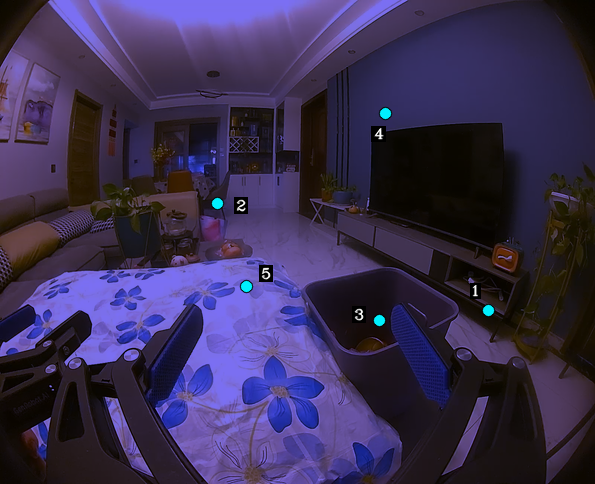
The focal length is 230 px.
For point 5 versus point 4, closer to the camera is point 5.
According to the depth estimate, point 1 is 92.6 cm from the camera.
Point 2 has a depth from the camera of 404.8 cm.
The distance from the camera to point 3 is 51.4 cm.
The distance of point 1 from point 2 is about 418.6 cm.
